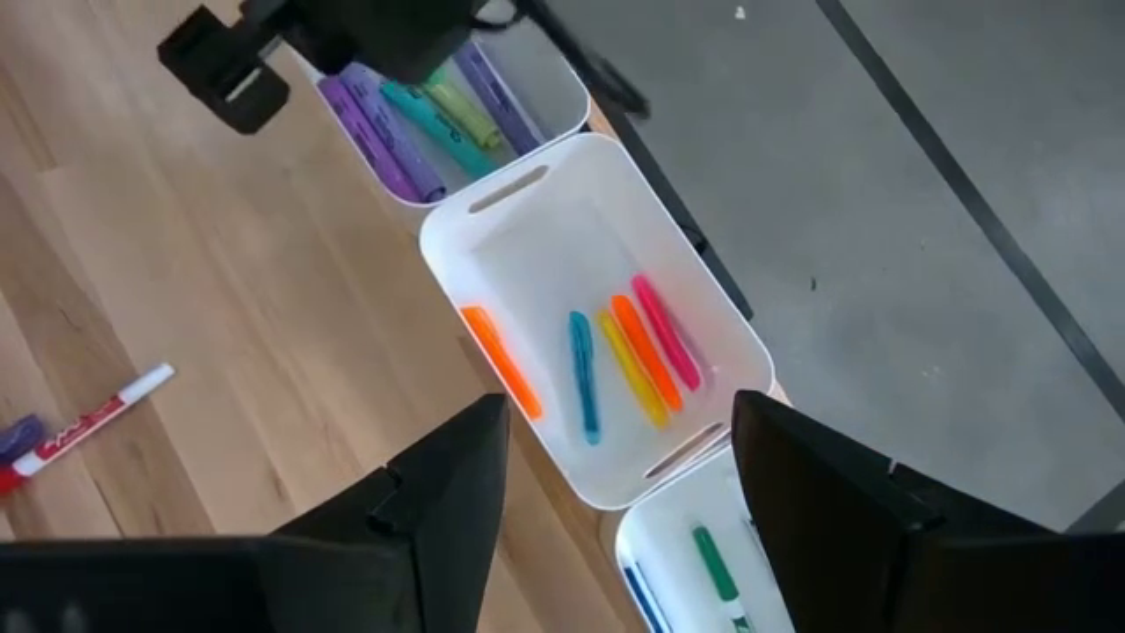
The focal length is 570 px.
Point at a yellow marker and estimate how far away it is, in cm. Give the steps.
Pixel: (645, 394)
Edges: (601, 312), (664, 426)
Size in pixels = √((664 - 601)² + (426 - 312)²) = 130 px
Actual size ≈ 8.8 cm
Depth = focal length · actual size / size in pixels = 570 · 8.8 / 130 = 38.6 cm
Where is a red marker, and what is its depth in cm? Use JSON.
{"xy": [29, 465], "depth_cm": 32.0}
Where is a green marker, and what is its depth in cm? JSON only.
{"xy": [705, 544], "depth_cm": 37.1}
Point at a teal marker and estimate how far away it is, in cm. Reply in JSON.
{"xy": [408, 99], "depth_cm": 39.3}
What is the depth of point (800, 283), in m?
1.397
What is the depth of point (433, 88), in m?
0.404
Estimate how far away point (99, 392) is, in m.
0.340
